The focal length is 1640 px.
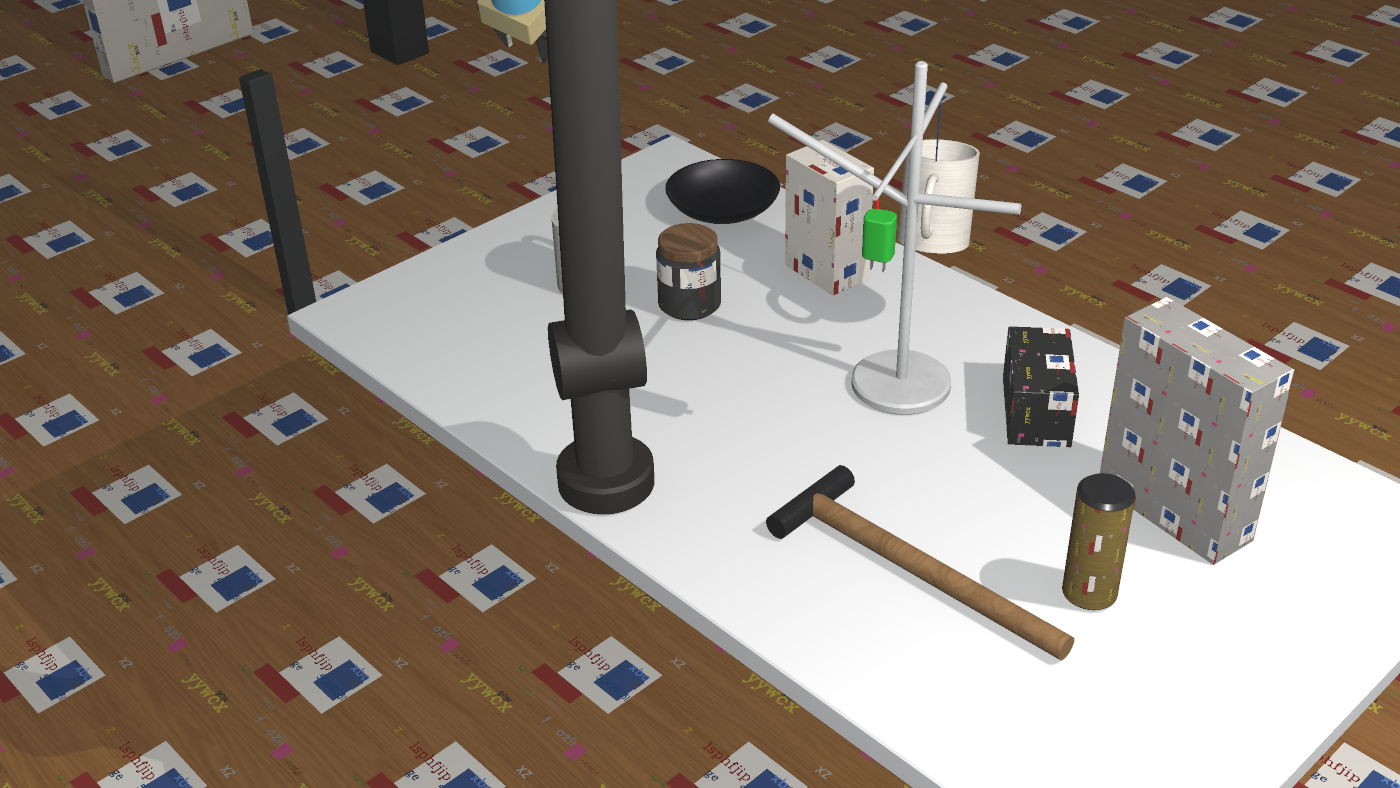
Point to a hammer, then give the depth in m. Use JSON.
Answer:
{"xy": [912, 560], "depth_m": 1.607}

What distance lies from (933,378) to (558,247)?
0.488 m

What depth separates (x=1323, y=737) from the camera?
1445 mm

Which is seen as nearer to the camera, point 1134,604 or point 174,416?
point 1134,604

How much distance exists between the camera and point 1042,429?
5.795ft

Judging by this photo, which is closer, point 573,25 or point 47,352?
point 573,25

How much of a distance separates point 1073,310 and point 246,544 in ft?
5.154

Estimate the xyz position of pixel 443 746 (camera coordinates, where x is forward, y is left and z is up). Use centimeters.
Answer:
(228.6, 35.8, -49.2)

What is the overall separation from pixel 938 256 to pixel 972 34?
106.2 cm

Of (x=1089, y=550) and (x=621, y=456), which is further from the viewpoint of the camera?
(x=621, y=456)

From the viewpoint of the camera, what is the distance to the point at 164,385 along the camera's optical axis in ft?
9.800

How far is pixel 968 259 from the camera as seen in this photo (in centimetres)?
327.0

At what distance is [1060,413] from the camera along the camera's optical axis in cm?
175.1

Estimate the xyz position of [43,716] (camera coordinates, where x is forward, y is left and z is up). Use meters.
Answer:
(2.347, 0.941, -0.462)

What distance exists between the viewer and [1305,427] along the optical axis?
9.235ft

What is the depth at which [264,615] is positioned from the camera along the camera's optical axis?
2502 millimetres

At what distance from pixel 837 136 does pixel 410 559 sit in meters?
1.585

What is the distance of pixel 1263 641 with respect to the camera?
154.0cm
